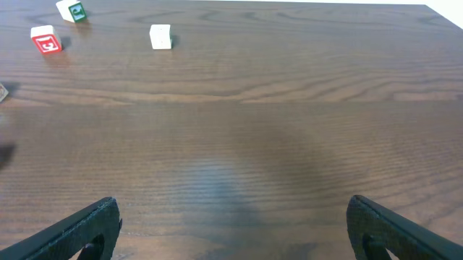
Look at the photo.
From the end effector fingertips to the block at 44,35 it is 424 millimetres.
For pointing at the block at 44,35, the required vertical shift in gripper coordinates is up.
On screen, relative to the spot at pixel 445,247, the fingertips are higher.
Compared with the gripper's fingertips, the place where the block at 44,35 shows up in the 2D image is higher.
